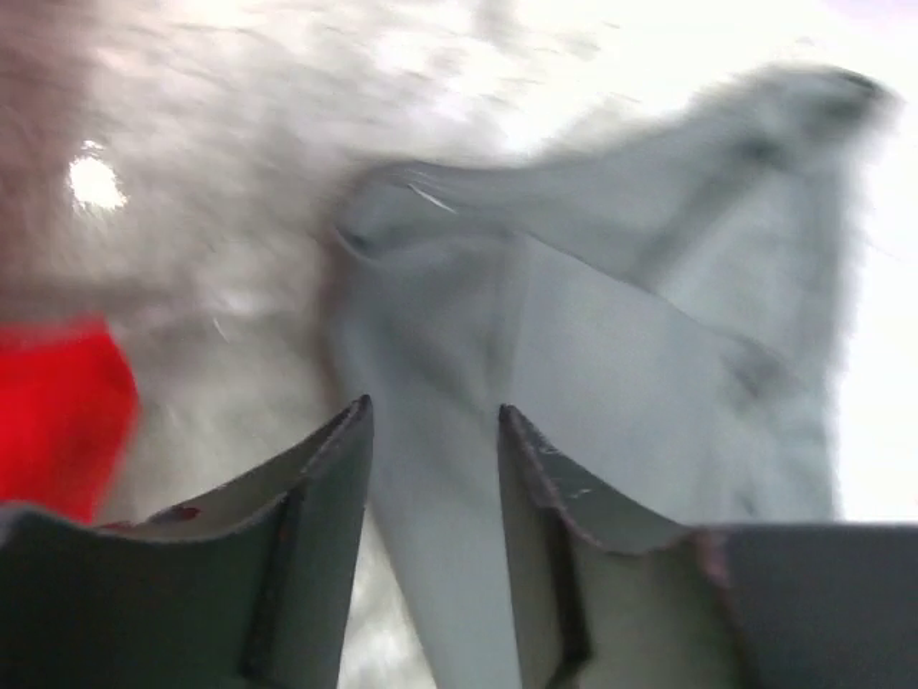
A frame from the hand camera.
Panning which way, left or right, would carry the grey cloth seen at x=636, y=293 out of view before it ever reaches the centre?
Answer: left
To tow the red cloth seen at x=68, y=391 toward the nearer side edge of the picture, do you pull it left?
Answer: yes
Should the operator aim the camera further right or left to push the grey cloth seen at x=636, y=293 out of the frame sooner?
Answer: left
